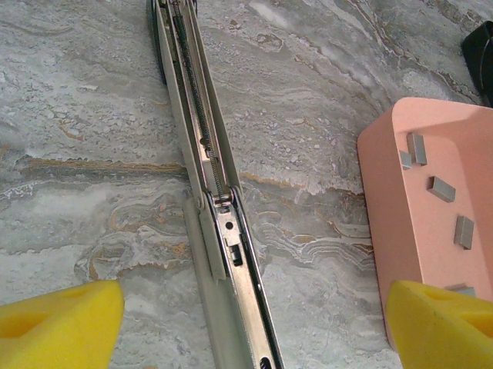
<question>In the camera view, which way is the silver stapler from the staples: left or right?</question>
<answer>Left</answer>
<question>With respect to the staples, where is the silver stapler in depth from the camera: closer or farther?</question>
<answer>Closer</answer>
